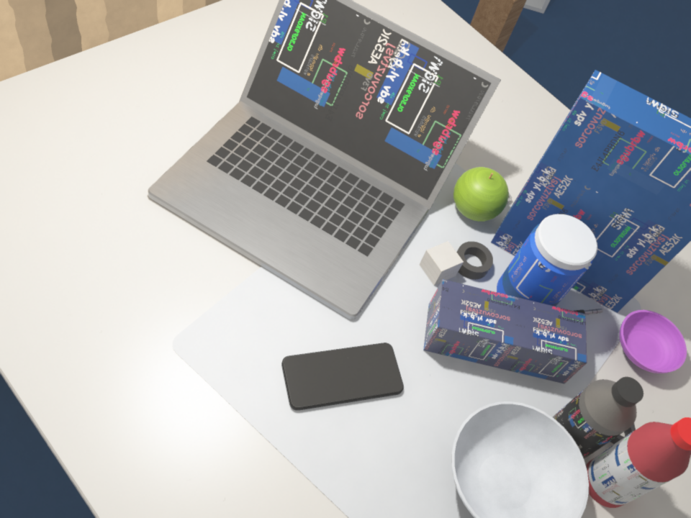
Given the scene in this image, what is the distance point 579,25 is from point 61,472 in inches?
89.67

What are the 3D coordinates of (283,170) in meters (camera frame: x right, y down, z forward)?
(-0.087, -0.126, 1.022)

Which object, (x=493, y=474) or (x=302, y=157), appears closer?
(x=493, y=474)

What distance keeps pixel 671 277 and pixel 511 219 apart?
280 mm

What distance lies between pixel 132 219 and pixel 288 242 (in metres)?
0.207

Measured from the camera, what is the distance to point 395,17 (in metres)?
1.274

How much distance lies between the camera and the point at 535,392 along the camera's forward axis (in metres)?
0.914

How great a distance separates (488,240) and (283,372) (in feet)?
1.203

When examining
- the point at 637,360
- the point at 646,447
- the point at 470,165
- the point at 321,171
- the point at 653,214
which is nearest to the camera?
the point at 646,447

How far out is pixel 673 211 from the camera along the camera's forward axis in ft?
2.759

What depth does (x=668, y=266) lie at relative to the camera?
107.2 centimetres

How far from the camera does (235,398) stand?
0.838 metres

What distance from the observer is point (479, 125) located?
45.80 inches

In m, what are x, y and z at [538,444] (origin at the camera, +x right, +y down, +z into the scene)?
(0.230, 0.220, 0.856)

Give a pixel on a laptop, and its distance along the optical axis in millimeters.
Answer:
(330,149), 1055 millimeters

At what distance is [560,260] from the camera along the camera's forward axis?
0.854m

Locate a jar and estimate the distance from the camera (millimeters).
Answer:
[550, 260], 863 millimeters

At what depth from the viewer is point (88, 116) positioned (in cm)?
102.8

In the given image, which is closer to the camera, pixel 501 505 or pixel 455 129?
pixel 501 505
